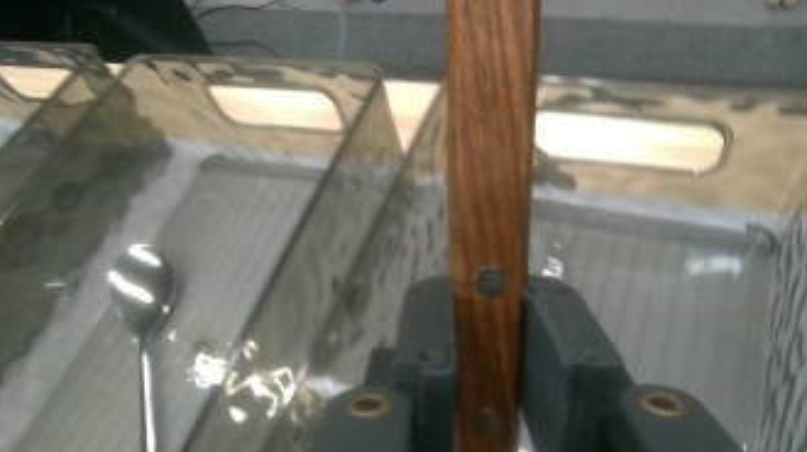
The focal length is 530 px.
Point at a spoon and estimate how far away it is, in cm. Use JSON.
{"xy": [143, 284], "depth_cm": 27.9}
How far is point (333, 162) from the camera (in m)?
0.219
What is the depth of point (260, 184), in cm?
33.0
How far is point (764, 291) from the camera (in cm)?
23.9
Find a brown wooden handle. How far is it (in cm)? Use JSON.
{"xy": [492, 15], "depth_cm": 7.6}
